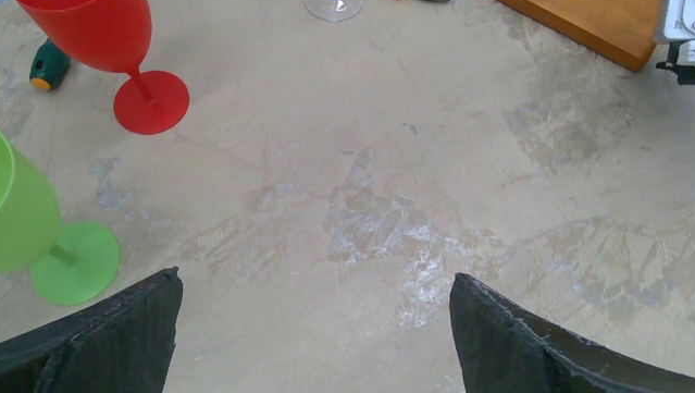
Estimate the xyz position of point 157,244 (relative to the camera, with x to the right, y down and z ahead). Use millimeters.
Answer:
(-168, 42, 409)

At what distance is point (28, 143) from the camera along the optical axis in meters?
0.441

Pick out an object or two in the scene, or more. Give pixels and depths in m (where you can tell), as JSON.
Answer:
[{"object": "table", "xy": [395, 212], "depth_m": 0.434}, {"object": "red goblet", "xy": [79, 5]}]

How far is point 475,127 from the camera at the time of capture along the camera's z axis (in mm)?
475

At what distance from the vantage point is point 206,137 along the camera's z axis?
45.4 centimetres

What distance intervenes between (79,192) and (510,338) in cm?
43.2

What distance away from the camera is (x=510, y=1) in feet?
1.750

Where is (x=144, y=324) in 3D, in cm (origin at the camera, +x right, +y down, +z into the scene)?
(-5.1, 3.2, 11.5)

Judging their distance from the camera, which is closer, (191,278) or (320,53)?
(191,278)

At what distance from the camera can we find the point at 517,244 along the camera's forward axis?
1.406 ft

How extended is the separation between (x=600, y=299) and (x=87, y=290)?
445mm

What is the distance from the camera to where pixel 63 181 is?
0.427m

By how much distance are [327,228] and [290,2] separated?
0.271 m

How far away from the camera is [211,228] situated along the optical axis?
1.371ft

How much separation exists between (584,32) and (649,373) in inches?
20.71

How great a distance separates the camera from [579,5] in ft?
1.713

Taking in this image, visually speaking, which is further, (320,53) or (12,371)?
(320,53)
